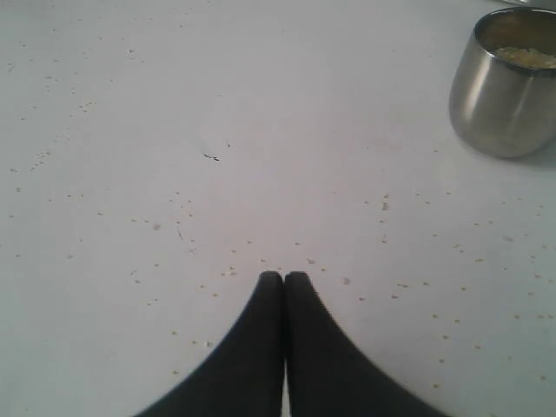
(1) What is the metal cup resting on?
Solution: The metal cup is on the pale, speckled surface.
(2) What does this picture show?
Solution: A dark pointed gripper faces a pale surface scattered with small crumbs or specks, with a shiny metal cup near the top right corner.
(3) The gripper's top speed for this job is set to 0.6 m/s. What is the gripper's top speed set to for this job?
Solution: The gripper's top speed is set to 0.6 m/s.
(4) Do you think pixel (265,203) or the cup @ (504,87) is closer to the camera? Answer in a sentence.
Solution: Of pixel (265,203) and the cup @ (504,87), the lower depth value goes to the cup @ (504,87).
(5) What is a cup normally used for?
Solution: Holding drinks or other contents
